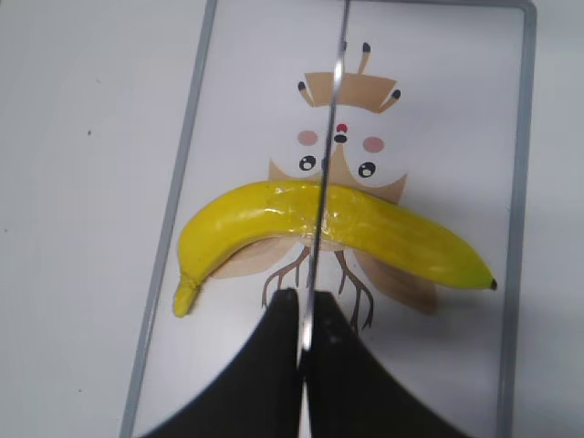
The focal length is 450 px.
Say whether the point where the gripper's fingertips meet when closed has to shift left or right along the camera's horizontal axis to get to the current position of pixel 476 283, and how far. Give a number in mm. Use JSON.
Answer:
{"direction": "right", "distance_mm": 94}

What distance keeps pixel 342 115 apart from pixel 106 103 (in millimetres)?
163

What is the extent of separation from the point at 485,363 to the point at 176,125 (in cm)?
23.9

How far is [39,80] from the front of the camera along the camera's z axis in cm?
32.0

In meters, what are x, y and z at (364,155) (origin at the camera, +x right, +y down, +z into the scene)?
(0.043, -0.032, 0.280)

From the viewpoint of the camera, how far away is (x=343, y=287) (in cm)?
26.9

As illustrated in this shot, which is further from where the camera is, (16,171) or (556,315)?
(16,171)

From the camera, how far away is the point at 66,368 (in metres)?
0.29

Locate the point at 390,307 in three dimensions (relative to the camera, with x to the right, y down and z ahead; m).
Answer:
(0.056, 0.060, 0.264)

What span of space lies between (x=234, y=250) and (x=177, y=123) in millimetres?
98

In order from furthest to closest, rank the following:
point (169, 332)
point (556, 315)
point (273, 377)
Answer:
point (169, 332) → point (556, 315) → point (273, 377)

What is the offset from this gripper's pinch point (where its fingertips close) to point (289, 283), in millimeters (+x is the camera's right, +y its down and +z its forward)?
(-5, 15, 154)

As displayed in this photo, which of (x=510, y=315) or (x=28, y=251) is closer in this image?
(x=510, y=315)

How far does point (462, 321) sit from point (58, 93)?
0.30m

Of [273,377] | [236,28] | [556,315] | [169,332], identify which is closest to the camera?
[273,377]

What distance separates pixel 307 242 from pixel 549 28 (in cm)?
19.9

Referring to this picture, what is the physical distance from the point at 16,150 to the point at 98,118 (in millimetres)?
63

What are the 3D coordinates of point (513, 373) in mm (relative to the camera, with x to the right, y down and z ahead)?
(122, 93, 252)

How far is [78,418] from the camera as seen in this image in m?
0.28

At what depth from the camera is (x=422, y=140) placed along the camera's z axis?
10.92 inches

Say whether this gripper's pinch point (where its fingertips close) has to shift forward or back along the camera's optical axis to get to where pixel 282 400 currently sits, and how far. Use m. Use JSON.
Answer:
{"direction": "back", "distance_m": 0.049}

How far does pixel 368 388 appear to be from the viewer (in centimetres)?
7.4

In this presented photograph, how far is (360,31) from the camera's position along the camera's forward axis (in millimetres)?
294

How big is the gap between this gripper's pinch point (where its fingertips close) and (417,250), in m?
0.14

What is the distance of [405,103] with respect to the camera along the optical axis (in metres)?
0.28

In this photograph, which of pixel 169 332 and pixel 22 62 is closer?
pixel 169 332

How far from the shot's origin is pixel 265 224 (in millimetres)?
252
